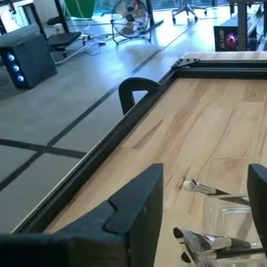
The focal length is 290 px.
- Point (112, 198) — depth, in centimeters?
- 7.8 centimeters
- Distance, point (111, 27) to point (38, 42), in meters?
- 1.224 meters
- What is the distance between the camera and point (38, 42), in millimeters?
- 3394 millimeters
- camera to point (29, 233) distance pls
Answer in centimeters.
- 38.4 centimeters
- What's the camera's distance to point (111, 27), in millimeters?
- 4213 millimeters
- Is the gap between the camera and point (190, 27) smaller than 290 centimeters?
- no
